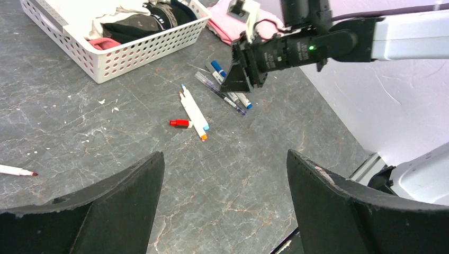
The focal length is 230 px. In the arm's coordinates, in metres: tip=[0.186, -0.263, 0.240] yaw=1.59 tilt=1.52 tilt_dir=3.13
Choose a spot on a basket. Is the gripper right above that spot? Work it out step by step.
Basket: pixel (106, 63)
Spot straight below the gripper: (154, 229)
Gap right in the image ≈ -0.126 m
Gap up in the image ≈ 0.222 m
Image right, in the arm's axes = (cos(yaw), sin(yaw)) = (cos(1.59), sin(1.59)) = (-0.019, 1.000)
Image up, in the arm's axes = (-sin(yaw), cos(yaw)) = (-1.000, -0.019)
Move = gap right * image right + gap up * image up = -0.126 * (-0.019, 1.000) + 0.222 * (-1.000, -0.019) = (-0.220, -0.130) m
Goal = tip + move = (0.186, -0.263) + (-0.220, -0.130) = (-0.034, -0.393) m
Distance to move = sqrt((-0.220)^2 + (-0.130)^2) = 0.256 m
Lined up (within 0.02 m)? 0.256 >= 0.02, so no
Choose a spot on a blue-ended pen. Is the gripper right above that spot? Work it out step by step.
Blue-ended pen: pixel (248, 105)
Spot straight below the gripper: (154, 229)
Gap right in the image ≈ 0.158 m
Gap up in the image ≈ 0.274 m
Image right, in the arm's axes = (cos(yaw), sin(yaw)) = (cos(1.59), sin(1.59)) = (-0.019, 1.000)
Image up, in the arm's axes = (-sin(yaw), cos(yaw)) = (-1.000, -0.019)
Move = gap right * image right + gap up * image up = 0.158 * (-0.019, 1.000) + 0.274 * (-1.000, -0.019) = (-0.277, 0.153) m
Goal = tip + move = (0.186, -0.263) + (-0.277, 0.153) = (-0.091, -0.110) m
Distance to move = sqrt((-0.277)^2 + 0.153^2) = 0.316 m
Lined up (within 0.02 m)? 0.316 >= 0.02, so no
